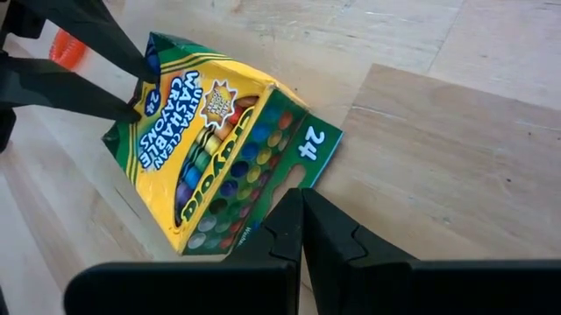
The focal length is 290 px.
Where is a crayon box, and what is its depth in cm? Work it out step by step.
Pixel: (226, 130)
Opposite edges: (171, 244), (254, 68)
Span in the image = sqrt((254 - 171)^2 + (244 - 68)^2) = 195 px
True span ≈ 7.6 cm
Distance = focal length * true span / span in the image = 290 * 7.6 / 195 = 11.3 cm
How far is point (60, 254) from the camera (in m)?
0.21
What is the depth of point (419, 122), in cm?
9.8
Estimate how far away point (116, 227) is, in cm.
18.1
